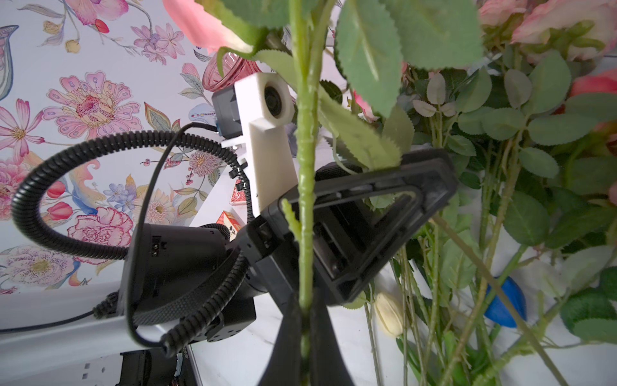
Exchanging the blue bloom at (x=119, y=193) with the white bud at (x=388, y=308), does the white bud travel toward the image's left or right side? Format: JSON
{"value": "left"}
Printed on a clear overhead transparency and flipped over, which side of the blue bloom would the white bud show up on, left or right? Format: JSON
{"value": "left"}
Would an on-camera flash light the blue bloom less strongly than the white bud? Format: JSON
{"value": "yes"}
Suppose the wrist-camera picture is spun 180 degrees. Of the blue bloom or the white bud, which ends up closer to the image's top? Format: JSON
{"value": "the white bud"}
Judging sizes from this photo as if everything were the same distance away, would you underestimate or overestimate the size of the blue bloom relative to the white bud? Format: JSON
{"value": "underestimate"}
